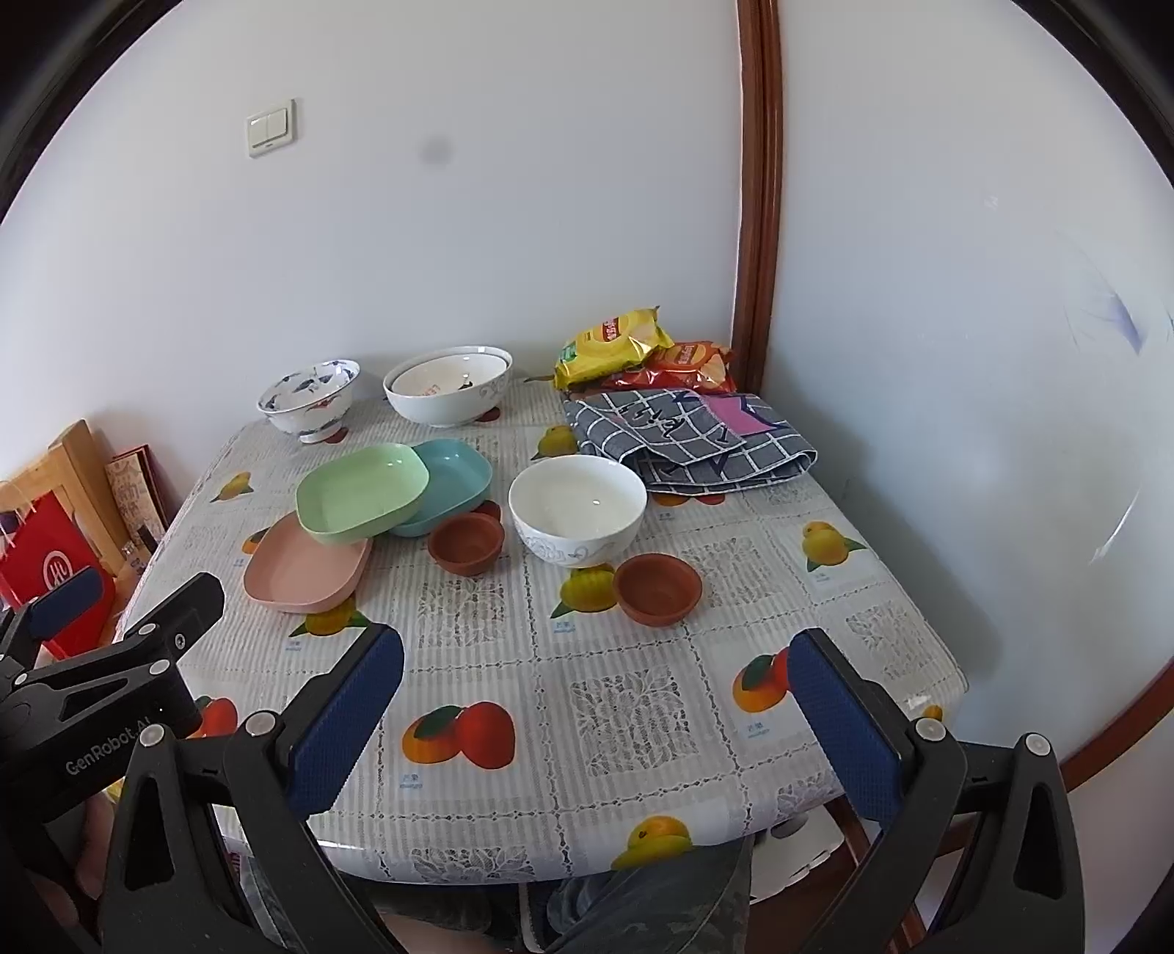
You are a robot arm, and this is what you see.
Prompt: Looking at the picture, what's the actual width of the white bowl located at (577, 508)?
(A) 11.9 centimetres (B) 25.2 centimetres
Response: (A)

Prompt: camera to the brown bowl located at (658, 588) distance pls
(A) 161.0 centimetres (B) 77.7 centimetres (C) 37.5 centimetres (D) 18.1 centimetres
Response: (C)

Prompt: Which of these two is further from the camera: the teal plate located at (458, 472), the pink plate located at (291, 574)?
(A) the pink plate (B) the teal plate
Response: (B)

